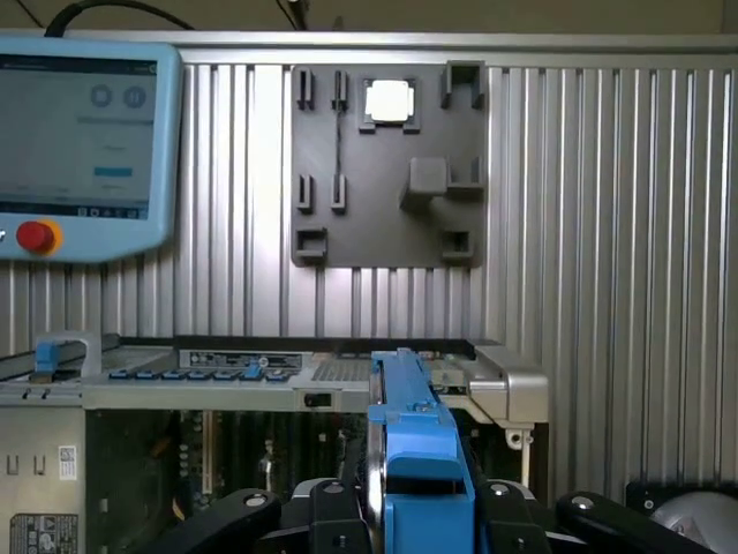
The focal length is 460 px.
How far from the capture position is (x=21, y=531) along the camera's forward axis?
1.103ft

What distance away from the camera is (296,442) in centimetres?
47.8

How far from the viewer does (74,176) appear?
46.0cm

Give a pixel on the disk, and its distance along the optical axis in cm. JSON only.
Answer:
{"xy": [418, 444], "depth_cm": 10.2}

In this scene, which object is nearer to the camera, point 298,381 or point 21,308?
point 298,381

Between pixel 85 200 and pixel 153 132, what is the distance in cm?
9.9

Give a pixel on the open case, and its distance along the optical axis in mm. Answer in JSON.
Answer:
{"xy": [231, 375], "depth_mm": 350}

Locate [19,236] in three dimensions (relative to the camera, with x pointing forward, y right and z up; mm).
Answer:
(437, -340, 45)

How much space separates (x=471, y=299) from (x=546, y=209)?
0.127m

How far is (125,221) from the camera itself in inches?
17.82

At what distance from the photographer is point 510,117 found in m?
0.490

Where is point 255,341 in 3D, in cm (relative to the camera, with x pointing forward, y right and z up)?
(47.8, -11.9, -6.2)

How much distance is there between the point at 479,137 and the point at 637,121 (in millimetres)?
176

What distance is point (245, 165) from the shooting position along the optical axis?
491 millimetres

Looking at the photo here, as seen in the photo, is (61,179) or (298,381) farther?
(61,179)

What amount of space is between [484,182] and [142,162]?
35.8cm

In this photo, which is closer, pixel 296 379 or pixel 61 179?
pixel 296 379

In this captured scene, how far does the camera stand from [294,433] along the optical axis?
1.569 ft

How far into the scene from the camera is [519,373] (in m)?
0.331
